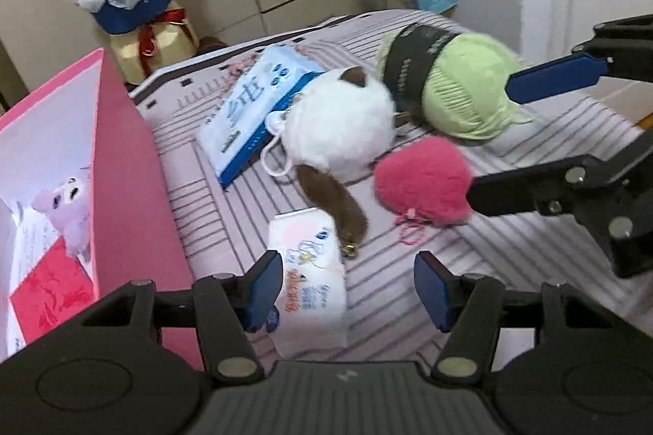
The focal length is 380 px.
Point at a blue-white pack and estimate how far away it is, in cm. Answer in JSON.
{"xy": [235, 132], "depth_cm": 28.8}
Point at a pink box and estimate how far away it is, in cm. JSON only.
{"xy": [79, 120], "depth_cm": 29.9}
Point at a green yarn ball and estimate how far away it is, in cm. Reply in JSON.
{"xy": [465, 100], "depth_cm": 24.8}
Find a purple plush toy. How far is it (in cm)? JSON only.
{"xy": [65, 206], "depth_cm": 24.6}
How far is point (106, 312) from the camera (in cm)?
7.3
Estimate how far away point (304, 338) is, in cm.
18.1
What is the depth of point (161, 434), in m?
0.04
